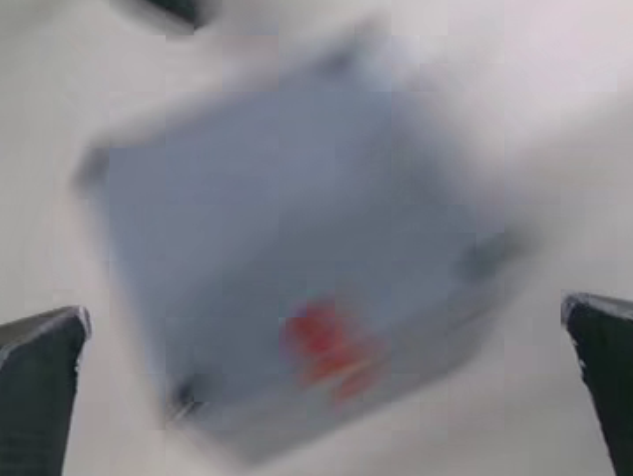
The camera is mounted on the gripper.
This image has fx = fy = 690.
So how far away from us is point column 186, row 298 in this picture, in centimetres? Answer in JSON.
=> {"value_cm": 14}
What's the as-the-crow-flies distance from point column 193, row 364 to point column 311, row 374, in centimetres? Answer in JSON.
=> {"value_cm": 2}
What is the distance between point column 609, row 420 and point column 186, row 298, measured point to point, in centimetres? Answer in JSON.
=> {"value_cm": 8}
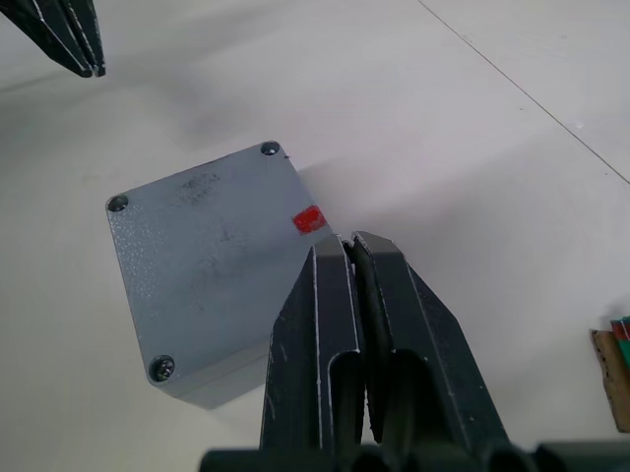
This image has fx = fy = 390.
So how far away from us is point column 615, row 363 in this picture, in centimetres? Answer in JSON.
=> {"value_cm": 16}
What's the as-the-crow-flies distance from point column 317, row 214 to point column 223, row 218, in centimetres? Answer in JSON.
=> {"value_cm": 4}
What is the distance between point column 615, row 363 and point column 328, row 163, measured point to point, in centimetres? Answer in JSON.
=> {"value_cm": 17}
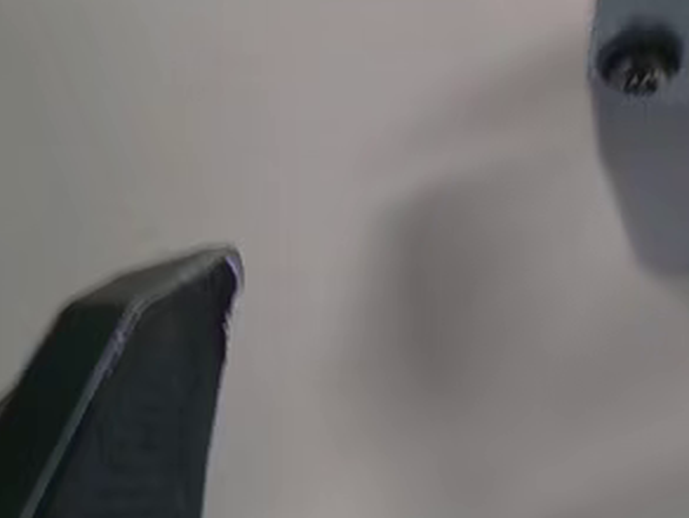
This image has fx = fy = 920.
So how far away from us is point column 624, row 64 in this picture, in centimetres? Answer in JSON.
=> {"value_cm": 8}
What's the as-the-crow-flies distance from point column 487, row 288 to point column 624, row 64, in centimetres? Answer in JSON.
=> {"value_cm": 6}
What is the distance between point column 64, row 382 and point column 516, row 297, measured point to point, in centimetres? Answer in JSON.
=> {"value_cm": 8}
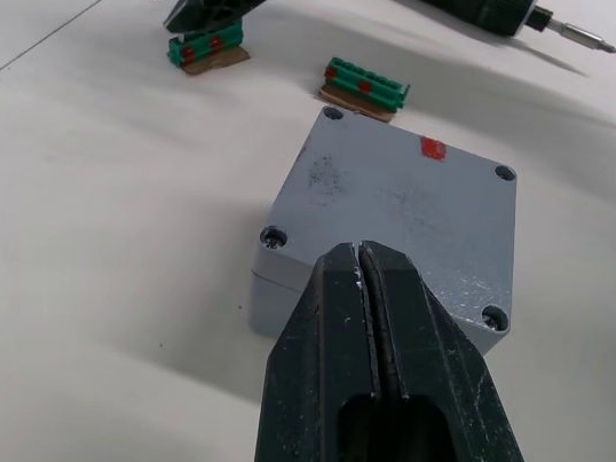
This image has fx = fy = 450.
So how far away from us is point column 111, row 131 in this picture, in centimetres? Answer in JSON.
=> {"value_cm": 23}
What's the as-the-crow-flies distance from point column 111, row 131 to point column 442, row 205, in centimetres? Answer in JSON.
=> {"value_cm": 17}
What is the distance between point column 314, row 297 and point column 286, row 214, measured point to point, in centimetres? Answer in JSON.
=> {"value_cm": 7}
